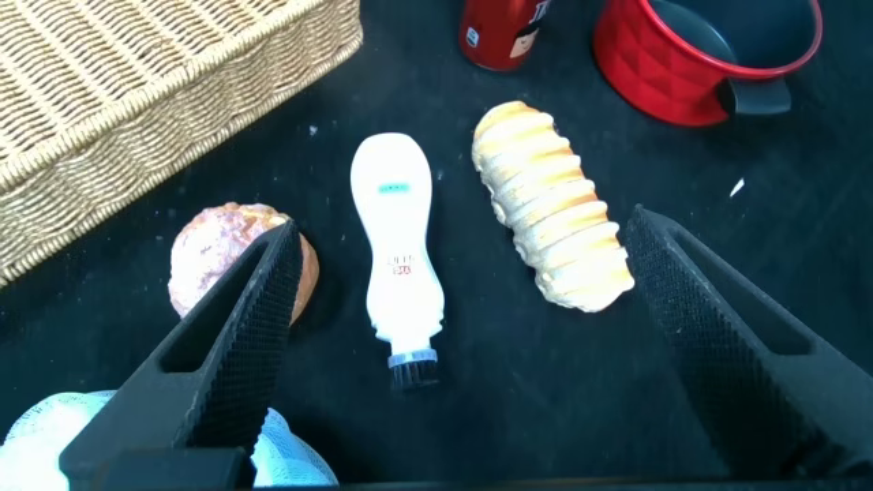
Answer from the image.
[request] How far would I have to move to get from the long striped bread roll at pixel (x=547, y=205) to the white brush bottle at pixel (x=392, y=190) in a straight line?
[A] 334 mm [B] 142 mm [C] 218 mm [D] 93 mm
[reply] [D]
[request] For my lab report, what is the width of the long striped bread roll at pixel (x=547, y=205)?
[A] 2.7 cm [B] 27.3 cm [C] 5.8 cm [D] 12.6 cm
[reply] [C]
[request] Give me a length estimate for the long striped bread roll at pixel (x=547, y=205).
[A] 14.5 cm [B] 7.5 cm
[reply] [A]
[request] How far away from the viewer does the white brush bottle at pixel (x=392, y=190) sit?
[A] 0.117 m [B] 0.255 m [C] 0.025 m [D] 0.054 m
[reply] [B]
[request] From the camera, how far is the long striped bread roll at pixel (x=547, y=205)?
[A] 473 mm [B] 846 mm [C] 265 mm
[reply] [C]
